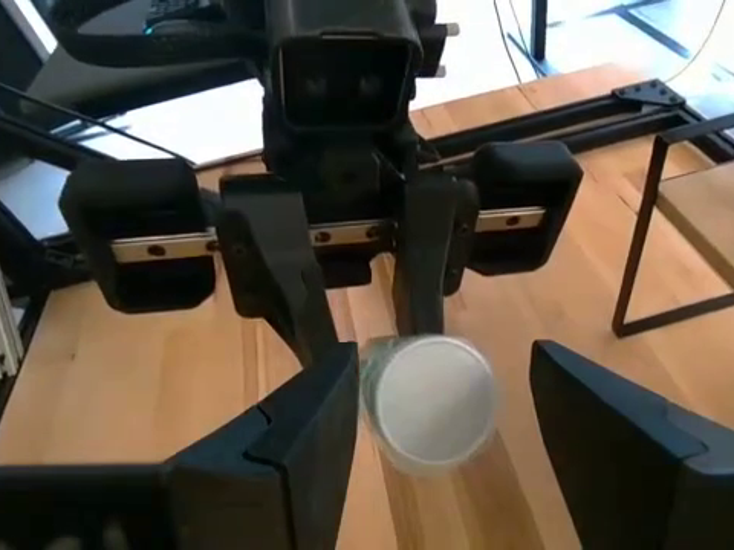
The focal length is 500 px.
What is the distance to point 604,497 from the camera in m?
0.073

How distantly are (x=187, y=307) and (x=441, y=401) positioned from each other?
13.0 cm

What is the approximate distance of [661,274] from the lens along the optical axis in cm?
41.0

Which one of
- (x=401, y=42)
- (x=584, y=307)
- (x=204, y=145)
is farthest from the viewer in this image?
(x=204, y=145)

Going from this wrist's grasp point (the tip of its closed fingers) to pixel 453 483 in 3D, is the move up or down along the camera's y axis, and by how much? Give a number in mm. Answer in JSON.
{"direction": "down", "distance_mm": 122}

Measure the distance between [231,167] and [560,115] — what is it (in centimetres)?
41.7

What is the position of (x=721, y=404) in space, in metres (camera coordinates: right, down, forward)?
(0.247, 0.091, 0.325)

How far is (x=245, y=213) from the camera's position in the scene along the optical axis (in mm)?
171

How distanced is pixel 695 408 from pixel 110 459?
0.436 m

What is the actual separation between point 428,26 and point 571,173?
0.081 m

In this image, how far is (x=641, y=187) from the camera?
1.599 feet

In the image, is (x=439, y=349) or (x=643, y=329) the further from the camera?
(x=643, y=329)

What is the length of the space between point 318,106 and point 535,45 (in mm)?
2682

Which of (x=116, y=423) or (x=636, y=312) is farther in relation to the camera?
(x=116, y=423)

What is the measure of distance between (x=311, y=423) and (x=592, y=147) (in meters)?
0.568

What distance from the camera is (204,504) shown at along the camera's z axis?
0.042 metres

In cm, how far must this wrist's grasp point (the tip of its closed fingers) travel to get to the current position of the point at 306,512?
5.0

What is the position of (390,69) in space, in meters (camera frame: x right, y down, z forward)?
(0.008, -0.069, 0.166)

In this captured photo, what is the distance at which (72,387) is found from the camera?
457 mm

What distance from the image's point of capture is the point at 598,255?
1.437 ft

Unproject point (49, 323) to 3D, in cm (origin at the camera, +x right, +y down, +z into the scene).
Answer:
(-31.9, 4.9, 52.3)

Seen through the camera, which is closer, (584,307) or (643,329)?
(643,329)

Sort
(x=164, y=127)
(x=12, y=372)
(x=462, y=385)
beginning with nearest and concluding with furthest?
(x=462, y=385) → (x=12, y=372) → (x=164, y=127)

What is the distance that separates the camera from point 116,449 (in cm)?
40.3

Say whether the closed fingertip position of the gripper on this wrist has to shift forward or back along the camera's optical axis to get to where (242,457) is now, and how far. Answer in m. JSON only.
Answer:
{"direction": "back", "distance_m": 0.047}

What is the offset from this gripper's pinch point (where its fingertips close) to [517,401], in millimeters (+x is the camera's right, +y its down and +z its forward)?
(93, 75, 252)

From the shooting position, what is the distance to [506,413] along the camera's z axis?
1.167 ft
